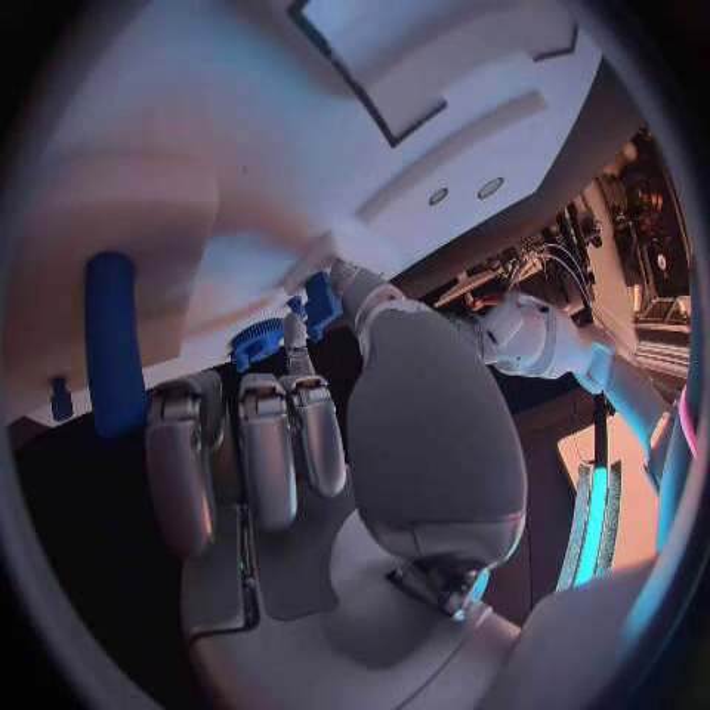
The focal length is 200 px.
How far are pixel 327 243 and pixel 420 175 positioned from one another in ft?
0.19

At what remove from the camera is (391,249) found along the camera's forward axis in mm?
153

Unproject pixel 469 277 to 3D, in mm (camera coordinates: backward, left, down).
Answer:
(-1226, -850, -438)

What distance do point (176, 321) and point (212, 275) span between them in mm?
28

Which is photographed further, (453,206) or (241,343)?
(241,343)

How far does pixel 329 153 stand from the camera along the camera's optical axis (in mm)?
58

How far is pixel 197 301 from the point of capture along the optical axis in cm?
9.4

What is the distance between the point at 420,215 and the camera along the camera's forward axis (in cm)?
11.6

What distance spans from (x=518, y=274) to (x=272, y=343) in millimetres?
1362

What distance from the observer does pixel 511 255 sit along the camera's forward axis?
0.92 m

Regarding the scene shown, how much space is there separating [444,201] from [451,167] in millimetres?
34

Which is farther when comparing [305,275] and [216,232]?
[305,275]

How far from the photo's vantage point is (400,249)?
0.16 m

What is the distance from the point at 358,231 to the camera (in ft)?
0.37

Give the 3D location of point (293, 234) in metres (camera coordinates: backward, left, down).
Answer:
(-0.092, 0.028, -0.049)

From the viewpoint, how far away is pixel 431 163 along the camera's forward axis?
7.3 cm

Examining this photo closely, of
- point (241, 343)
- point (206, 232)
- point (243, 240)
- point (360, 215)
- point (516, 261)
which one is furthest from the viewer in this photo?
point (516, 261)

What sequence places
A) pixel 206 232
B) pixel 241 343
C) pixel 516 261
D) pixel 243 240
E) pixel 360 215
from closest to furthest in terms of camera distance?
pixel 206 232
pixel 243 240
pixel 360 215
pixel 241 343
pixel 516 261

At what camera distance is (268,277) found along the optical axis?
116mm

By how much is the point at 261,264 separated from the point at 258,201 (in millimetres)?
39

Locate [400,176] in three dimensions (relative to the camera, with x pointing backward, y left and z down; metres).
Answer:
(-0.082, -0.025, -0.071)

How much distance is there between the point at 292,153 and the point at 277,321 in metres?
0.15
